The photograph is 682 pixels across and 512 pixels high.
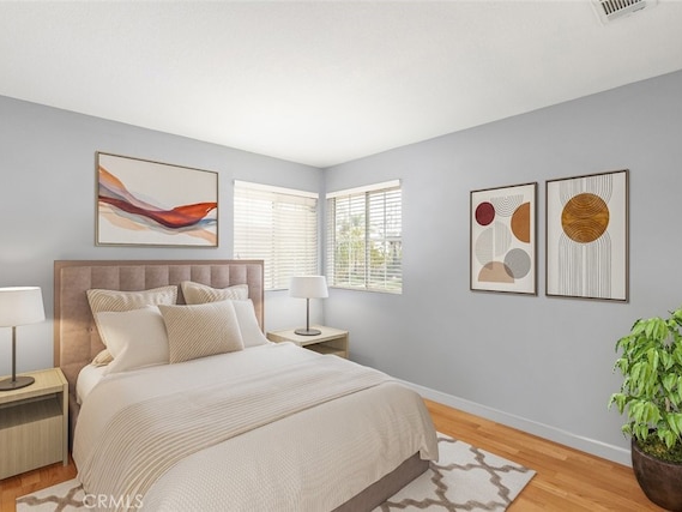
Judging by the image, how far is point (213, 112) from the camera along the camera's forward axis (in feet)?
9.60

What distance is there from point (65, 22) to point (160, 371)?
79.1 inches

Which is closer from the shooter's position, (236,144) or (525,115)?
(525,115)

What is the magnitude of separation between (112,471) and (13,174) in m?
2.28

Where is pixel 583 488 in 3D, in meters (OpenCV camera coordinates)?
(1.47, 1.41, 2.23)

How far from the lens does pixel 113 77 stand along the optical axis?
2.36 meters

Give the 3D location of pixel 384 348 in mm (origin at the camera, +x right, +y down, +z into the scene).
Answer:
(468, 1001, 3998)

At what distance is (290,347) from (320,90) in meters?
2.00

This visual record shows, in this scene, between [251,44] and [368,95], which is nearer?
[251,44]

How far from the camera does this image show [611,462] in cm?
251

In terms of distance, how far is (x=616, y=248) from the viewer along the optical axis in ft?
8.20

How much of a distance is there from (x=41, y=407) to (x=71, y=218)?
1387mm

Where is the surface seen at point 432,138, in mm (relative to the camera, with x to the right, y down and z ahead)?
(883, -1140, 3567)

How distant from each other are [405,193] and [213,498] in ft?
10.2

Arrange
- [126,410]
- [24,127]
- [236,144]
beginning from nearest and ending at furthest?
[126,410]
[24,127]
[236,144]

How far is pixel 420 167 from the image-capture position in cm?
367

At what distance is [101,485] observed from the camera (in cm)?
169

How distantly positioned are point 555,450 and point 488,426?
504 mm

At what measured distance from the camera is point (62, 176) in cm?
286

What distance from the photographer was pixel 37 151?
2755mm

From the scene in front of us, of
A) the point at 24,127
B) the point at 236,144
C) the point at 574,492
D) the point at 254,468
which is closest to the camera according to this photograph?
the point at 254,468

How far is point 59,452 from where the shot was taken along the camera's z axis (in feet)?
7.80

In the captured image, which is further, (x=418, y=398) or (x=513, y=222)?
(x=513, y=222)
